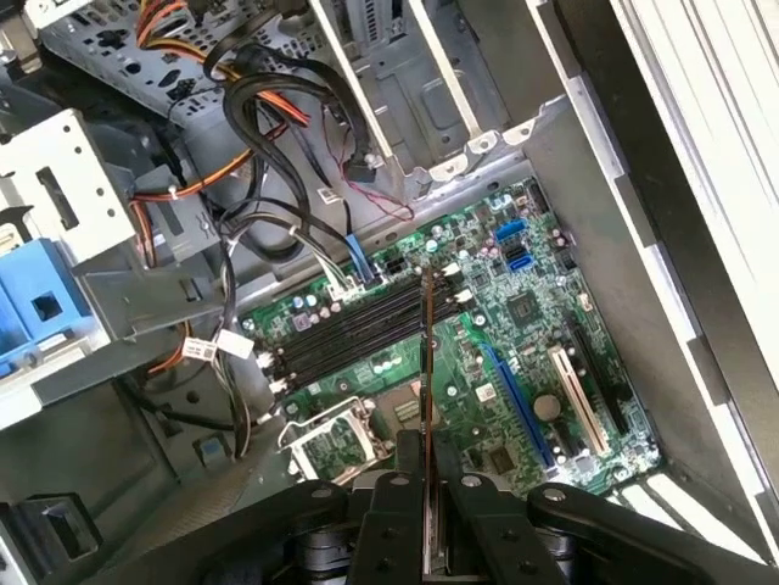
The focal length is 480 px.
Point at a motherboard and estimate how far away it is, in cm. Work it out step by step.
Pixel: (537, 402)
Opposite edges: (289, 449), (602, 320)
Apparent size = √((602 - 289)² + (449 - 320)²) = 339 px
Real size ≈ 24.9 cm
Depth = focal length · real size / apparent size = 480 · 24.9 / 339 = 35.3 cm
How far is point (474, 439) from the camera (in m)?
0.368
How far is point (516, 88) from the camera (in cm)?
29.9
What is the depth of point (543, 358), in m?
0.362
